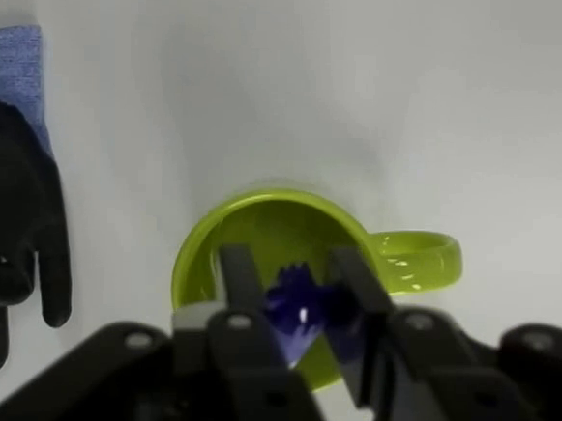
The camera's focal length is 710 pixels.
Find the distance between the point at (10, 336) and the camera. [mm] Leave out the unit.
396
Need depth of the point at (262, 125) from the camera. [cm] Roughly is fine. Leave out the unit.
38
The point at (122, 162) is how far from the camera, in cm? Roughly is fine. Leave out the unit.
38
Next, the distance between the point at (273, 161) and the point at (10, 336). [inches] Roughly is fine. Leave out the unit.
7
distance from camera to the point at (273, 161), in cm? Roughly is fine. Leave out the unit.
38
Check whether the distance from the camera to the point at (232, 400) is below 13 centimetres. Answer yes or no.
Yes
